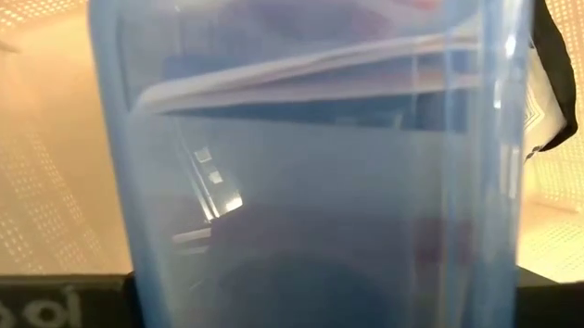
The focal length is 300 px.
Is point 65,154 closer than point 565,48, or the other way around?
point 65,154

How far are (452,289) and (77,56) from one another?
0.204 meters

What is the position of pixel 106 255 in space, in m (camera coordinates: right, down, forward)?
(-0.113, 0.055, 0.182)

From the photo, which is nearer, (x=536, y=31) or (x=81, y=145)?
(x=81, y=145)

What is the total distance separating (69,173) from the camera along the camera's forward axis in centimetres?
17.2

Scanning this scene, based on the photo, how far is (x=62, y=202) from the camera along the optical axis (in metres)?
0.173

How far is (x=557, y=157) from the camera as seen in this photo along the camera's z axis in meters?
0.224

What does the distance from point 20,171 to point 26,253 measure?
1.81 inches

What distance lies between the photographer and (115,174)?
0.574ft

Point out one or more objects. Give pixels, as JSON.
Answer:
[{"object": "translucent blue box wall", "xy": [302, 163]}]

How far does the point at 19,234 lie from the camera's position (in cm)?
16.7

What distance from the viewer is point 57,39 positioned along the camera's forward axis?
162 mm

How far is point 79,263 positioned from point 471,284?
204 millimetres

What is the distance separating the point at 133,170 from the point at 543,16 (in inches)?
10.80

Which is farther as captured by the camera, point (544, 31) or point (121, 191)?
point (544, 31)

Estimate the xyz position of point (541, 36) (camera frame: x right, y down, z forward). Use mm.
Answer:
(168, -86, 198)

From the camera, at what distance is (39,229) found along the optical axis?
0.170 m

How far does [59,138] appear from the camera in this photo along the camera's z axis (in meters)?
0.169
